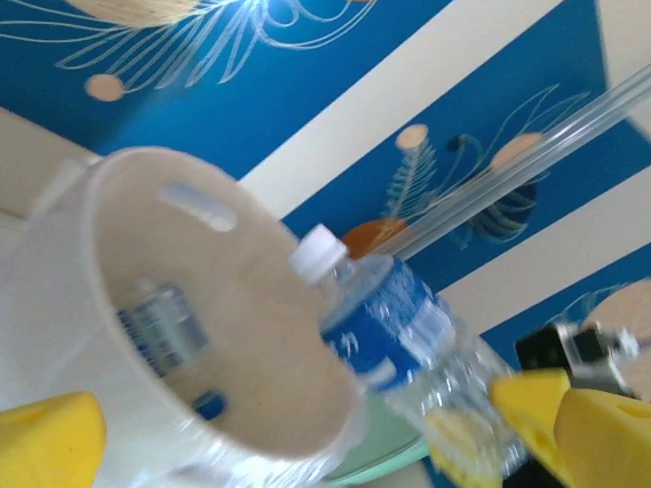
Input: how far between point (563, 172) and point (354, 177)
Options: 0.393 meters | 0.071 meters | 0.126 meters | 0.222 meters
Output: 0.393 meters
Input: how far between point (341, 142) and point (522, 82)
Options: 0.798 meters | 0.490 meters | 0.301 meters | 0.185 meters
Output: 0.301 meters
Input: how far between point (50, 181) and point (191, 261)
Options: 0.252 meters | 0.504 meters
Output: 0.252 meters
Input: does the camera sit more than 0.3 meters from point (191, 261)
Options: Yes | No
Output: Yes
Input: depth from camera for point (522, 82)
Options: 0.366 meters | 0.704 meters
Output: 0.704 meters
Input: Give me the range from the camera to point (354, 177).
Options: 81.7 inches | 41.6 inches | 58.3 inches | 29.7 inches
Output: 29.7 inches
